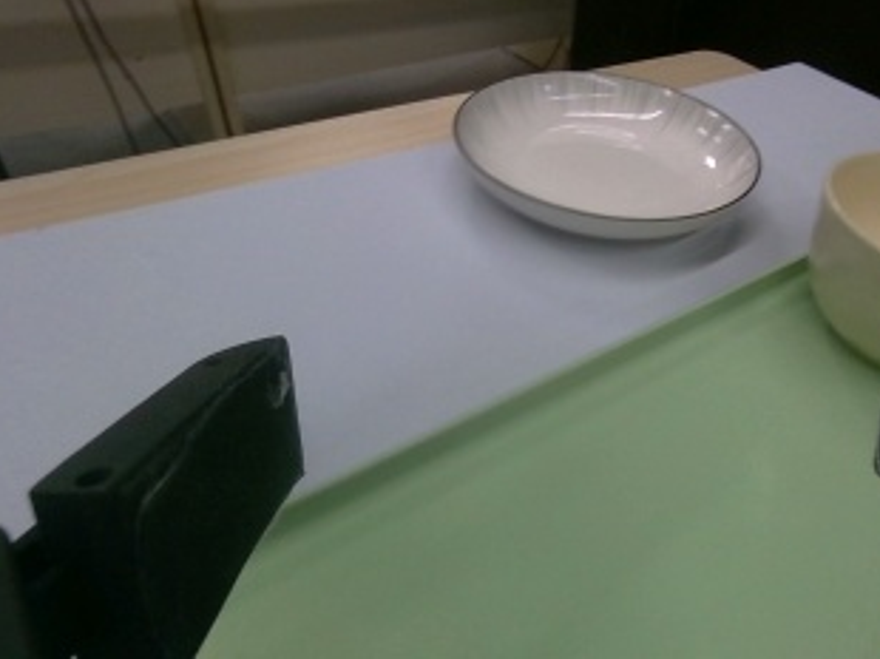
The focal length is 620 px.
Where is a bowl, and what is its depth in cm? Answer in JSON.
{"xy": [597, 151], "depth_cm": 39.5}
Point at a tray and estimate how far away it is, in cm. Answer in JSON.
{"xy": [651, 512], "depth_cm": 21.1}
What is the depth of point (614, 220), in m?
0.295
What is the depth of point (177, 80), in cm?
126.7
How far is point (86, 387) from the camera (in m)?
0.233
